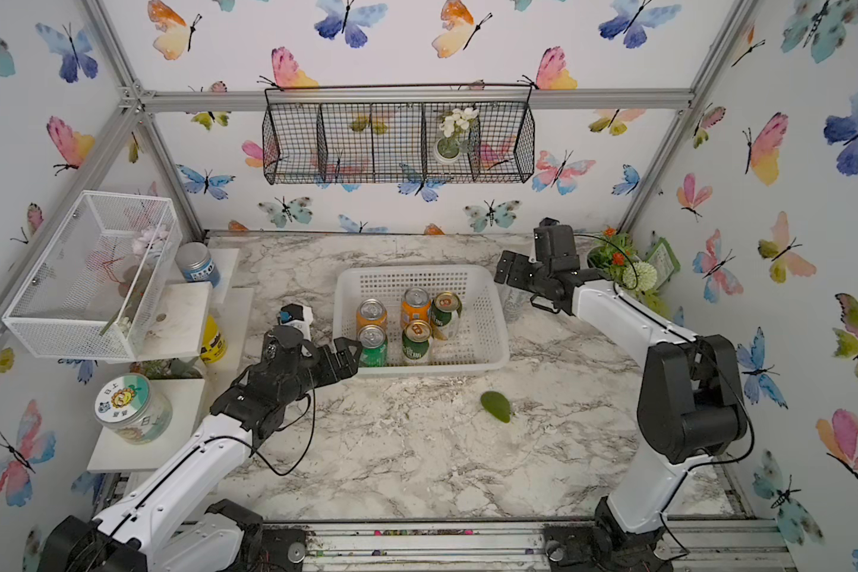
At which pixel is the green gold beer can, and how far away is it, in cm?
(416, 333), 89.3 cm
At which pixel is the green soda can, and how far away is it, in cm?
(372, 348), 88.0 cm
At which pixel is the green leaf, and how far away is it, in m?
(495, 403), 0.919 m
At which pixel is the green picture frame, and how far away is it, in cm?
(666, 263), 109.1 cm
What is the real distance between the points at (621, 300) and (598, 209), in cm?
67.5
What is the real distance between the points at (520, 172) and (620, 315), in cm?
49.1
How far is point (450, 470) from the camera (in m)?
0.84
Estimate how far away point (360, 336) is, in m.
0.89
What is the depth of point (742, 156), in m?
0.84
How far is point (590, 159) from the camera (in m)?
1.09
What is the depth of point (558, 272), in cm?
74.7
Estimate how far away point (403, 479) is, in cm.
83.4
